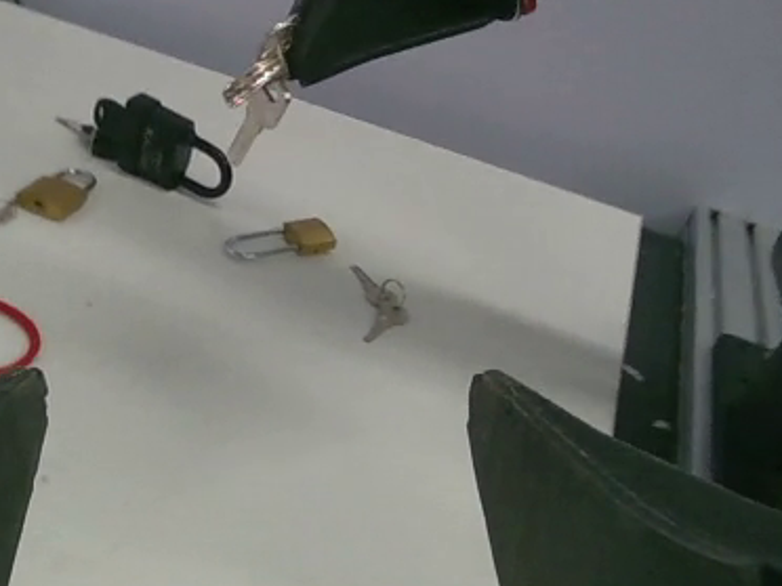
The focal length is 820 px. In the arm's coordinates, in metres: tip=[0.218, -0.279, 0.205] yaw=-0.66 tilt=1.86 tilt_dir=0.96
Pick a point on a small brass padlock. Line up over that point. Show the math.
Small brass padlock: pixel (51, 198)
Going straight down, the gripper lands: below the picture
Error right in the picture ~ -0.109 m
Error up in the picture ~ 0.366 m
Picture right, in the arm's axes = (cos(yaw), sin(yaw)) = (cos(-0.66), sin(-0.66)) = (0.790, -0.613)
Picture up, in the arm's axes = (-sin(yaw), cos(yaw)) = (0.613, 0.790)
Move = error right * picture right + error up * picture up = -0.109 * (0.790, -0.613) + 0.366 * (0.613, 0.790) = (0.138, 0.356) m
Goal = tip + move = (0.218, -0.279) + (0.138, 0.356) = (0.356, 0.077) m
Length of the move = sqrt(0.138**2 + 0.356**2) = 0.382 m
Already lined up (within 0.02 m)? 0.382 >= 0.02, so no
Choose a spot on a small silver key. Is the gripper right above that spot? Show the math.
Small silver key: pixel (5, 208)
Going straight down, the gripper lands: below the picture
Error right in the picture ~ -0.137 m
Error up in the picture ~ 0.356 m
Picture right, in the arm's axes = (cos(yaw), sin(yaw)) = (cos(-0.66), sin(-0.66)) = (0.790, -0.613)
Picture up, in the arm's axes = (-sin(yaw), cos(yaw)) = (0.613, 0.790)
Move = error right * picture right + error up * picture up = -0.137 * (0.790, -0.613) + 0.356 * (0.613, 0.790) = (0.110, 0.365) m
Goal = tip + move = (0.218, -0.279) + (0.110, 0.365) = (0.328, 0.086) m
Length of the move = sqrt(0.110**2 + 0.365**2) = 0.381 m
Lined up (within 0.02 m)? 0.381 >= 0.02, so no
